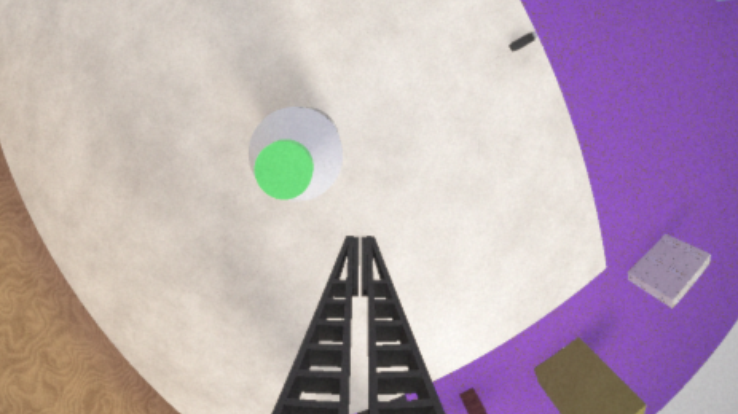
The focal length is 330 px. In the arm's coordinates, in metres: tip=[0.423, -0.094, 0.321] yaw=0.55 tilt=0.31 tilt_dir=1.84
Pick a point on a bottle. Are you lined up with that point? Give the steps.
Bottle: pixel (290, 160)
Going straight down, the gripper lands at: (342, 158)
Offset right in the picture ≈ -0.032 m
Offset up in the picture ≈ 0.029 m
Picture right, in the arm's axes = (cos(yaw), sin(yaw)) = (cos(0.55), sin(0.55)) = (0.853, 0.523)
Picture up, in the arm's axes = (-sin(yaw), cos(yaw)) = (-0.523, 0.853)
Move = offset right * picture right + offset up * picture up = -0.032 * (0.853, 0.523) + 0.029 * (-0.523, 0.853) = (-0.042, 0.008) m
New position = tip + move = (0.423, -0.094) + (-0.042, 0.008) = (0.381, -0.086) m
Distance to move = sqrt((-0.042)^2 + 0.008^2) = 0.043 m
Lined up (within 0.02 m)? 0.043 >= 0.02, so no
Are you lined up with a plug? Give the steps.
Plug: pixel (522, 42)
Going straight down, the gripper lands at: (342, 158)
Offset right in the picture ≈ 0.210 m
Offset up in the picture ≈ 0.138 m
Picture right, in the arm's axes = (cos(yaw), sin(yaw)) = (cos(0.55), sin(0.55)) = (0.853, 0.523)
Picture up, in the arm's axes = (-sin(yaw), cos(yaw)) = (-0.523, 0.853)
Move = offset right * picture right + offset up * picture up = 0.210 * (0.853, 0.523) + 0.138 * (-0.523, 0.853) = (0.107, 0.228) m
New position = tip + move = (0.423, -0.094) + (0.107, 0.228) = (0.530, 0.134) m
Distance to move = sqrt(0.107^2 + 0.228^2) = 0.252 m
Lined up (within 0.02 m)? 0.252 >= 0.02, so no
